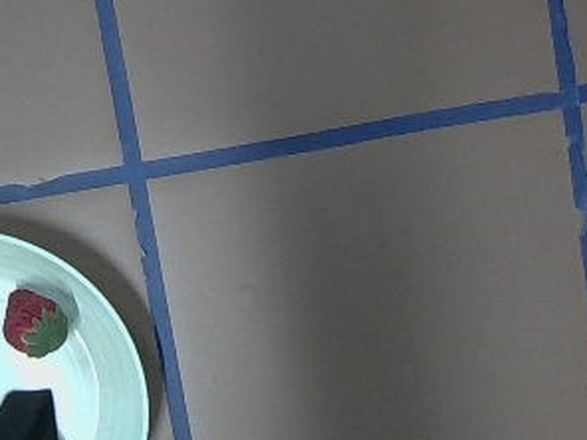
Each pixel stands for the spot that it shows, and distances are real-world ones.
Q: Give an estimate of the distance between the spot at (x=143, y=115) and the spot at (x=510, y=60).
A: ~19.9 cm
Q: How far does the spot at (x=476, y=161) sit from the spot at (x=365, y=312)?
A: ~10.2 cm
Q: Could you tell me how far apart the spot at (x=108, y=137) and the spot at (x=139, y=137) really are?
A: ~1.7 cm
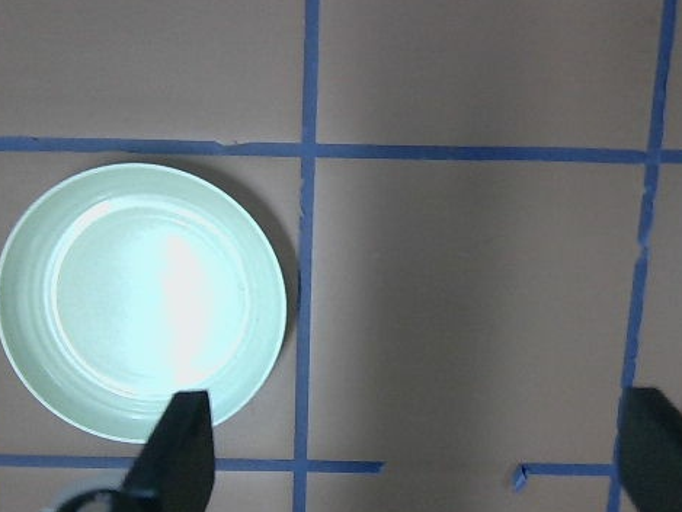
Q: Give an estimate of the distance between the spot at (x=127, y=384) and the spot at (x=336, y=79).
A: ~26.1 cm
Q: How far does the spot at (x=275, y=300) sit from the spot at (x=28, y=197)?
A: ~17.9 cm
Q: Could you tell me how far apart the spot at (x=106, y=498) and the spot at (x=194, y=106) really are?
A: ~38.5 cm
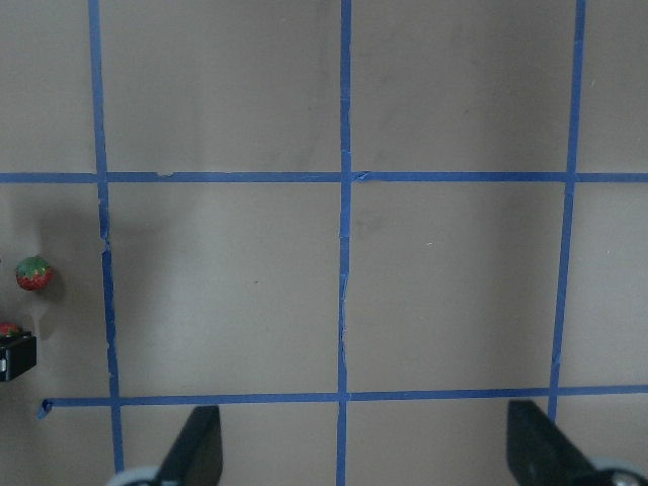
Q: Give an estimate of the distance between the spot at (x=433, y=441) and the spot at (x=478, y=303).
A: ~16.7 cm
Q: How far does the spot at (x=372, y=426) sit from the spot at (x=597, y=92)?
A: ~42.9 cm
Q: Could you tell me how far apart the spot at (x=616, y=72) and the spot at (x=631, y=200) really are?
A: ~13.5 cm
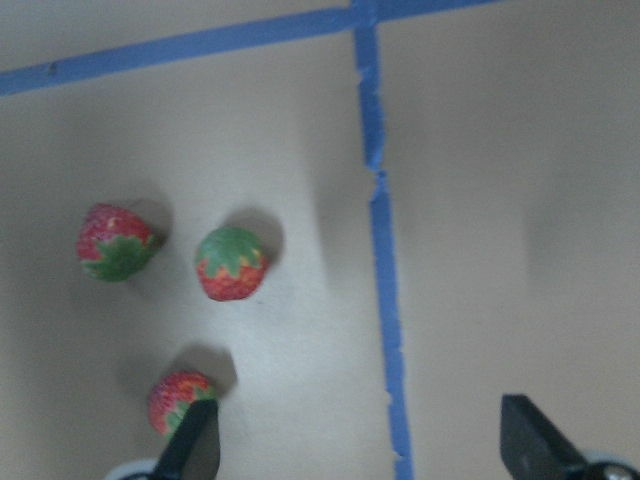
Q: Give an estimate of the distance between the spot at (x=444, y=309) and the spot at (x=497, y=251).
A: ~3.6 cm
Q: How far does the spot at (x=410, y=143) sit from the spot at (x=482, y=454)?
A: ~15.8 cm
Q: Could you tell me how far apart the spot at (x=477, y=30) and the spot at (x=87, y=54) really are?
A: ~16.7 cm
